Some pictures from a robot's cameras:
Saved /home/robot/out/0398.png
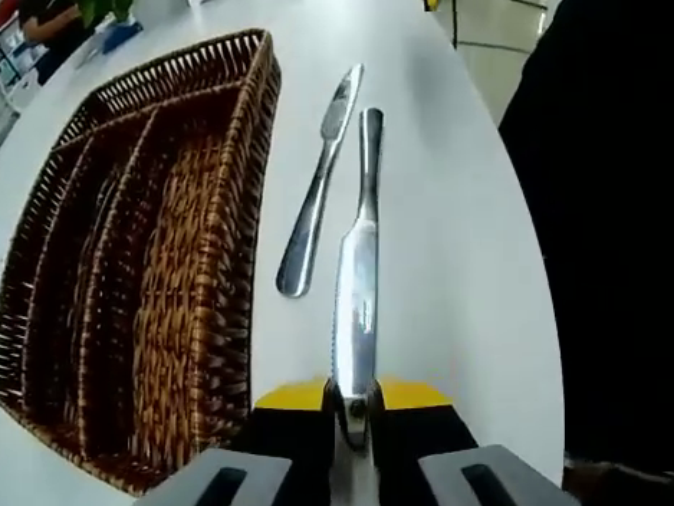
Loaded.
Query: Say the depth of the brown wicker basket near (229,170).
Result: 0.151 meters
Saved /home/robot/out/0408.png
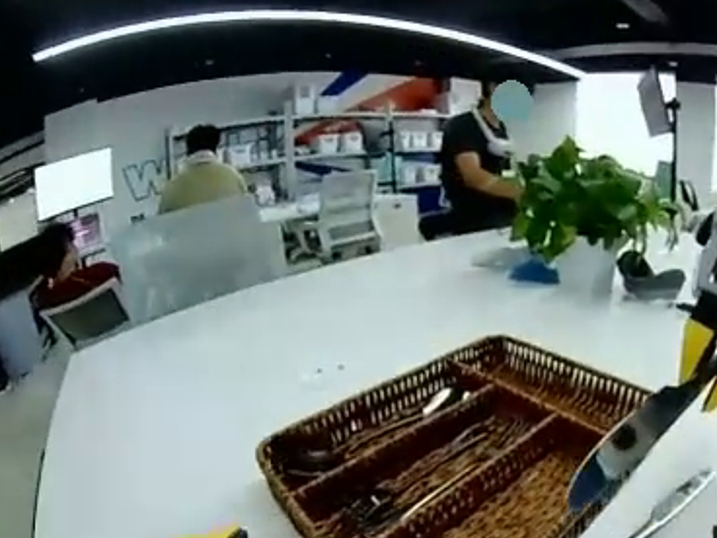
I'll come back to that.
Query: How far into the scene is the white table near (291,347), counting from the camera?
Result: 0.697 meters
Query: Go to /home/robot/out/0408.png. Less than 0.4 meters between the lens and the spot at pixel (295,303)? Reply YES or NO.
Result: NO
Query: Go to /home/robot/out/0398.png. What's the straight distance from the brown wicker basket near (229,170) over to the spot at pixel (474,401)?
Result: 0.181 meters
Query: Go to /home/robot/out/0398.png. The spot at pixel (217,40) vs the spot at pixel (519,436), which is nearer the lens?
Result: The spot at pixel (519,436)
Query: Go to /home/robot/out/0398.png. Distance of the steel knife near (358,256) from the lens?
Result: 0.170 meters
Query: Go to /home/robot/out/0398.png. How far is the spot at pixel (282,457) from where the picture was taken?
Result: 0.063 meters
